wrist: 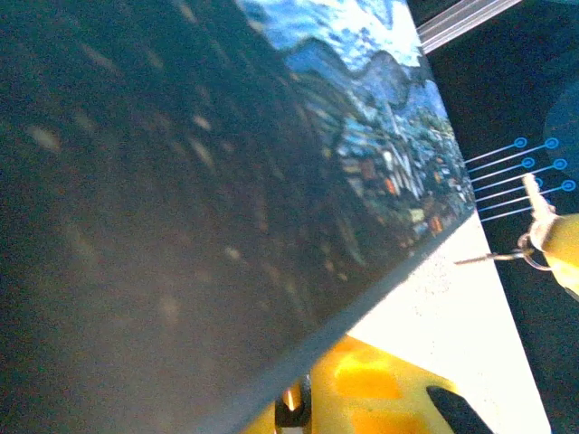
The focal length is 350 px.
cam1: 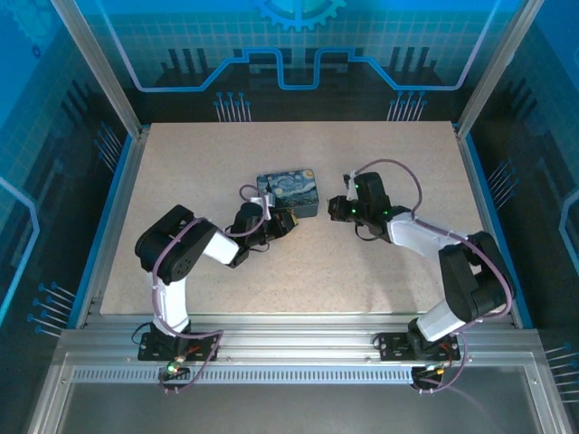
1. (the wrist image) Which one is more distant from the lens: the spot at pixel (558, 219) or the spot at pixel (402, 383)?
The spot at pixel (558, 219)
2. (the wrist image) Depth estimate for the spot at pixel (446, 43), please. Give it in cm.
66.5 cm
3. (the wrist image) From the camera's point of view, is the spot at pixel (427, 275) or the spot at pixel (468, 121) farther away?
The spot at pixel (468, 121)
